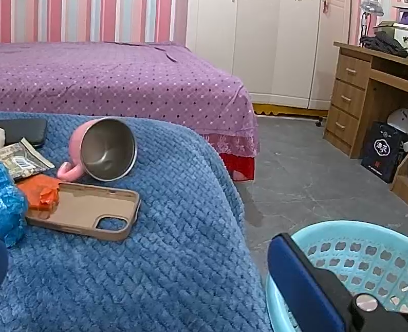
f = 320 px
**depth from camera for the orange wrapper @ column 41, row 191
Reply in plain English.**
From the viewpoint of this photo, the orange wrapper @ column 41, row 191 is 0.321 metres away.

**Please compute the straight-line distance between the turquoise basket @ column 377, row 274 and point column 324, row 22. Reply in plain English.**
Taking depth into account, the turquoise basket @ column 377, row 274 and point column 324, row 22 are 2.751 metres apart.

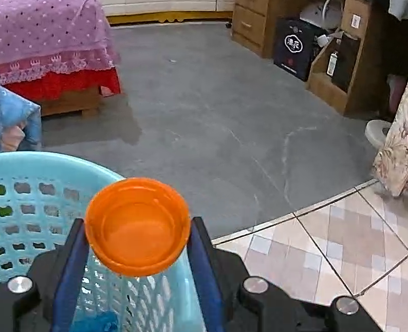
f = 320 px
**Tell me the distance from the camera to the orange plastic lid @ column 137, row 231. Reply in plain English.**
The orange plastic lid @ column 137, row 231 has a depth from the camera of 0.117 metres.

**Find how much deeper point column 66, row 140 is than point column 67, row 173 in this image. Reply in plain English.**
Point column 66, row 140 is farther from the camera than point column 67, row 173 by 0.837 metres.

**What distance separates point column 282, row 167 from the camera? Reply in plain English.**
Looking through the camera, point column 282, row 167 is about 1.088 metres away.

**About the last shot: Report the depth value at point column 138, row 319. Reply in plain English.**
Point column 138, row 319 sits 0.260 metres from the camera.

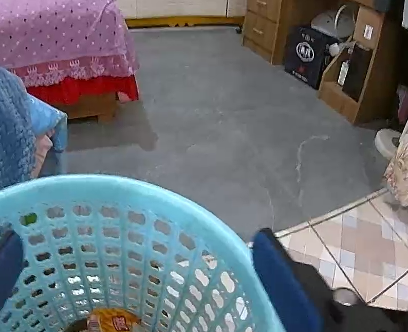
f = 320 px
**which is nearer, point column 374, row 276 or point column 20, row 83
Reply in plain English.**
Comparing point column 374, row 276 and point column 20, row 83, the smaller distance from the camera belongs to point column 20, row 83.

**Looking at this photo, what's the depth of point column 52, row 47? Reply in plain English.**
Measured from the camera, point column 52, row 47 is 0.886 metres away.

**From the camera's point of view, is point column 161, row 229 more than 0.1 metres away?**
Yes.

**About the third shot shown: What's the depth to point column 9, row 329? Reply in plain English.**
In camera coordinates, point column 9, row 329 has a depth of 0.241 metres.

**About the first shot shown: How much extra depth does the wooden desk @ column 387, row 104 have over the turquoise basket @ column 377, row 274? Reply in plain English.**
How much farther the wooden desk @ column 387, row 104 is than the turquoise basket @ column 377, row 274 from the camera: 1.546 metres.

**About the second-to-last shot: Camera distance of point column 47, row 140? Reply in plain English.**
In camera coordinates, point column 47, row 140 has a depth of 1.052 metres.

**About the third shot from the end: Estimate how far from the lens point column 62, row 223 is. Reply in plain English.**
The depth of point column 62, row 223 is 0.281 metres.

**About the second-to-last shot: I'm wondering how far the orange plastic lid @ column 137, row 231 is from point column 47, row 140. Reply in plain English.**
The 3D distance between point column 47, row 140 and the orange plastic lid @ column 137, row 231 comes to 1.087 metres.

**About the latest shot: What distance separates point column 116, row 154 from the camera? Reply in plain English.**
The z-distance from the camera to point column 116, row 154 is 1.075 metres.

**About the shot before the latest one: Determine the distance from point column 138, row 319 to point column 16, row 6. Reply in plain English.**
The vector from point column 138, row 319 to point column 16, row 6 has a length of 1.006 metres.

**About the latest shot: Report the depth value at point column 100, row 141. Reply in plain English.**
Seen from the camera, point column 100, row 141 lies at a depth of 1.116 metres.

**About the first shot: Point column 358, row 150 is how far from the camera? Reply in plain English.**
The estimated depth of point column 358, row 150 from the camera is 2.055 metres.

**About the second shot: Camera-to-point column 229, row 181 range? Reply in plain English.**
The distance from the camera to point column 229, row 181 comes out to 1.005 metres.

